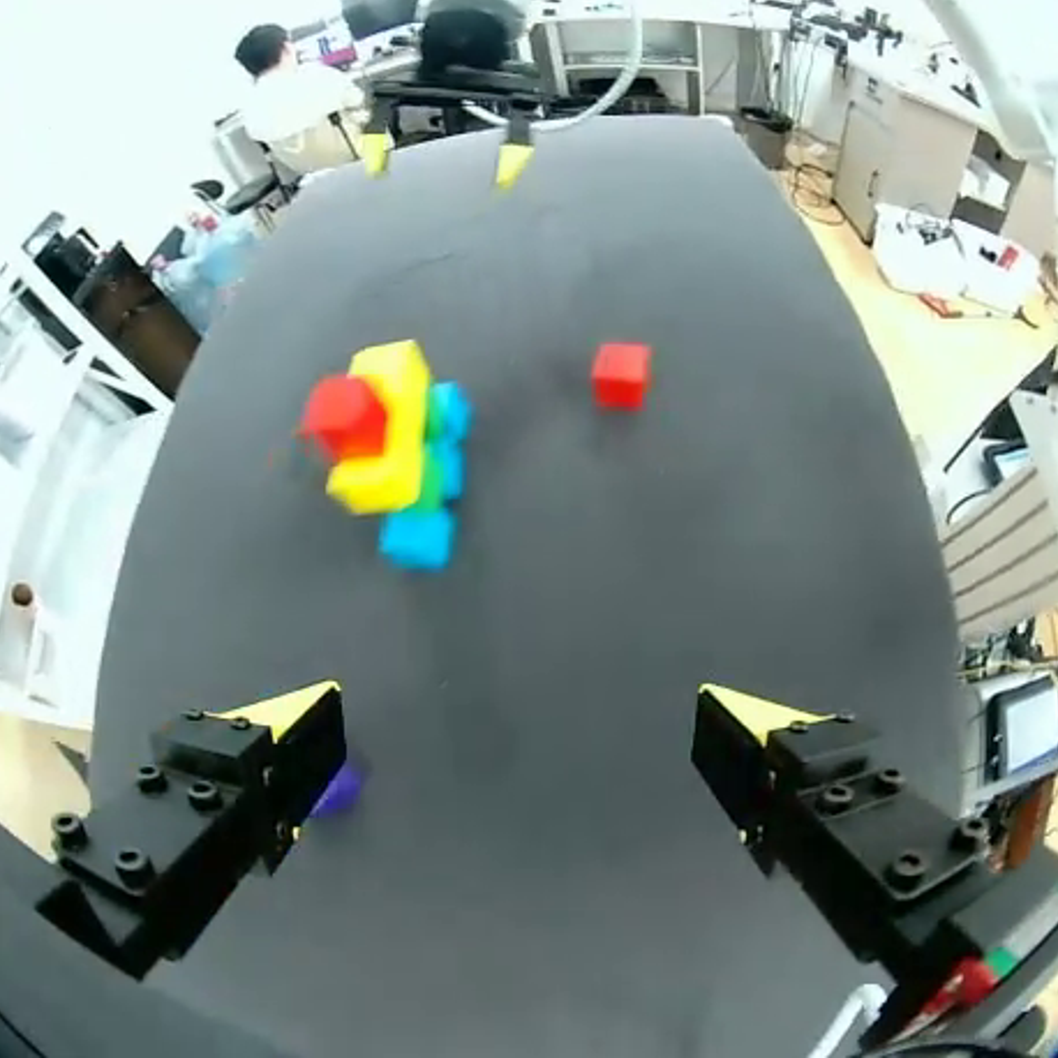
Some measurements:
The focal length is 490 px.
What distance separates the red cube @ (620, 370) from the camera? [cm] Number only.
29.8
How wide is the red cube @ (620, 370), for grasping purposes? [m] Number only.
0.037
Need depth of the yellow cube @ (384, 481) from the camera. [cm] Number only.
22.6
